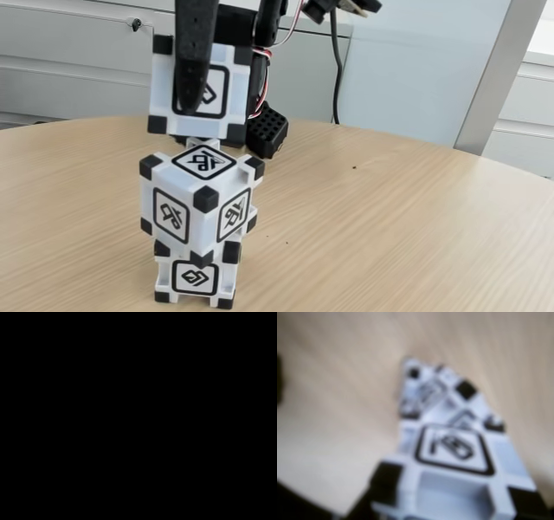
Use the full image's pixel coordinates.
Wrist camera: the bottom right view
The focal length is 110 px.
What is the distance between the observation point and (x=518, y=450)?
18.5cm

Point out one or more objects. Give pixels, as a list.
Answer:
- top cube [454, 450]
- worktop [342, 398]

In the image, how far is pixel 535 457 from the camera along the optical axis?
18.4cm

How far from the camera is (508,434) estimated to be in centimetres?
17.6

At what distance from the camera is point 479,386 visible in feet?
0.51
